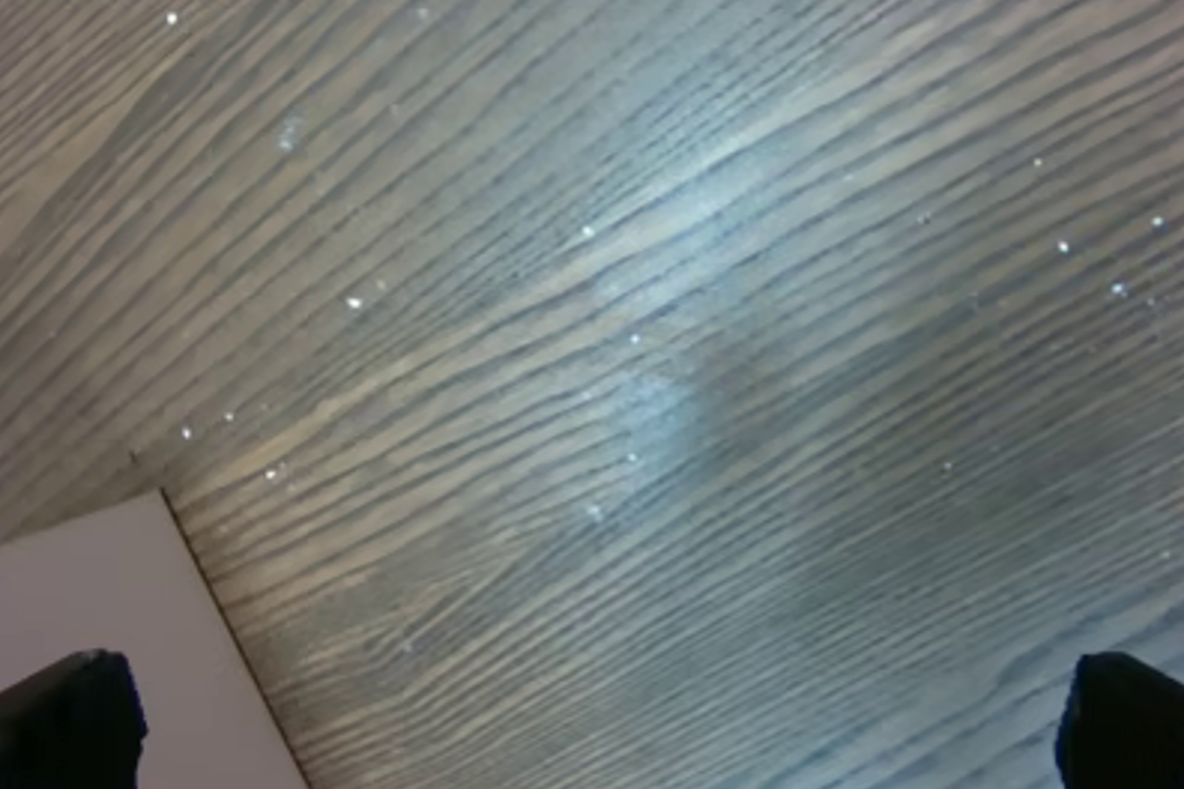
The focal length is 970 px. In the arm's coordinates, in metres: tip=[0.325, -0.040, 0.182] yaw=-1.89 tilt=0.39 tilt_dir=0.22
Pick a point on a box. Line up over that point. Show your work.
Box: at (94, 584)
Going straight down, the gripper lands at: (726, 410)
Gap right in the image ≈ -0.180 m
Gap up in the image ≈ -0.052 m
Image right, in the arm's axes = (cos(yaw), sin(yaw)) = (cos(-1.89), sin(-1.89)) = (-0.314, -0.949)
Image up, in the arm's axes = (-sin(yaw), cos(yaw)) = (0.949, -0.314)
Move = gap right × image right + gap up × image up = -0.180 × (-0.314, -0.949) + (-0.052) × (0.949, -0.314) = (0.007, 0.187) m
New position = tip + move = (0.325, -0.040) + (0.007, 0.187) = (0.332, 0.147) m
Length of the move = √(0.007² + 0.187²) = 0.187 m
Lined up before the move (within 0.02 m)? 0.187 ≥ 0.02, so no
